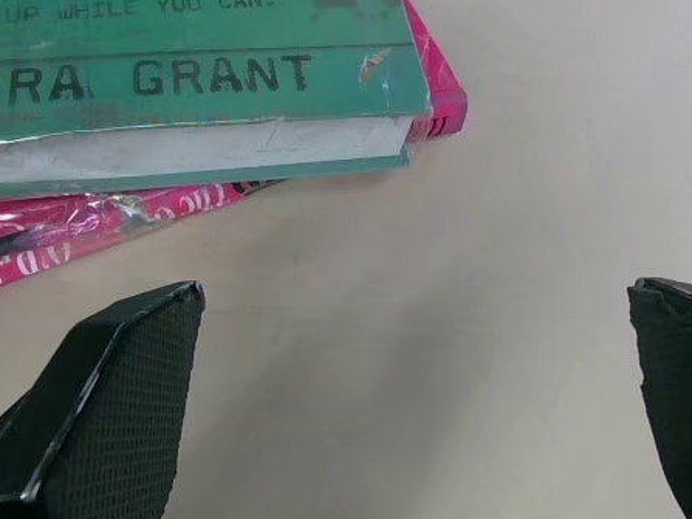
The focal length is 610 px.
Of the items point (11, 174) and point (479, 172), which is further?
point (479, 172)

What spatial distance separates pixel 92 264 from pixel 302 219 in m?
0.061

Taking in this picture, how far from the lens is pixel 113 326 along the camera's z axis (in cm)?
7.5

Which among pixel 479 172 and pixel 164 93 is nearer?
pixel 164 93

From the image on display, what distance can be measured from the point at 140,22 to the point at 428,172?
9.8 cm

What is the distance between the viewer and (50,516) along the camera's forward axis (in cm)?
5.8

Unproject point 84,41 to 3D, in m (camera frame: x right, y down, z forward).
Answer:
(-0.065, -0.055, 0.152)

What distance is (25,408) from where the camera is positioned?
0.064 m

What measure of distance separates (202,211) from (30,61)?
58mm

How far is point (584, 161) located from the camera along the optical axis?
22.0cm

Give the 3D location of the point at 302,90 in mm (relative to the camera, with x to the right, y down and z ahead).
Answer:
(-11, -44, 159)

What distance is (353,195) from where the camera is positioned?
194mm

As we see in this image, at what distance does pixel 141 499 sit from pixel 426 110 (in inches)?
4.84

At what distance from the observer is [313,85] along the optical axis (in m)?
0.160

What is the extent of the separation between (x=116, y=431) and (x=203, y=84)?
105 mm

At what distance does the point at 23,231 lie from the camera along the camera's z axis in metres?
0.155

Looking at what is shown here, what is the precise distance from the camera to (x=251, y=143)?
0.160 meters

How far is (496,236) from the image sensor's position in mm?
196

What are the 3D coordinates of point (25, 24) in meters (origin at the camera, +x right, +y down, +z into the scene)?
(-0.080, -0.059, 0.151)

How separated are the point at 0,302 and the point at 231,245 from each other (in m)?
0.061
